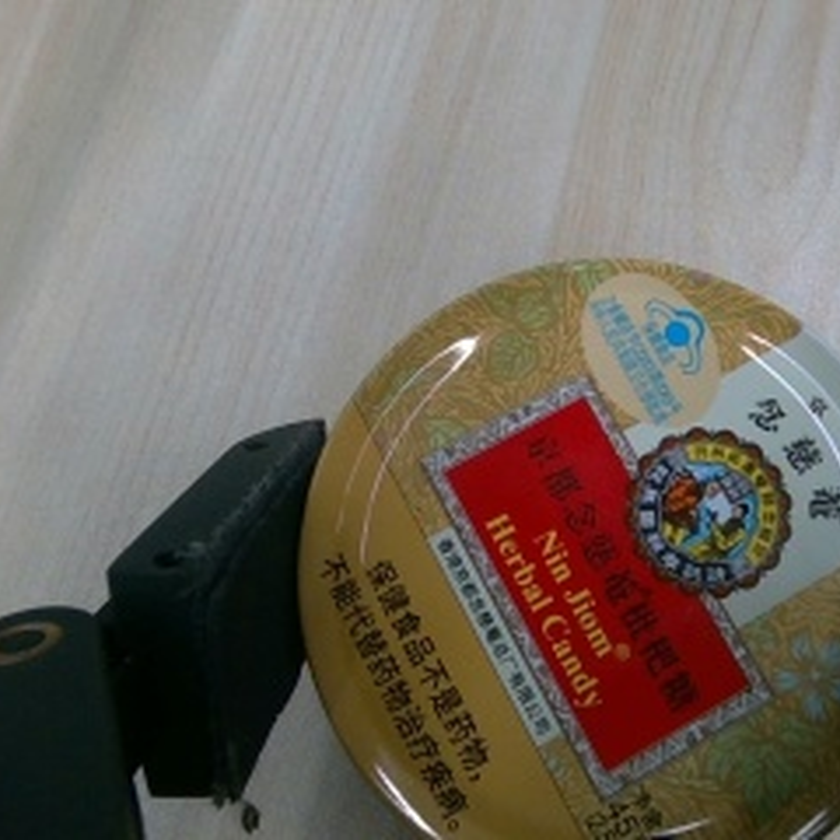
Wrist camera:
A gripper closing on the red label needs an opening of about 1.3 centimeters.
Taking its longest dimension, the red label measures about 3.3 centimeters.
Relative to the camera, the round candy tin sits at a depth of 7.6 centimeters.
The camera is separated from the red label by 7.5 centimeters.
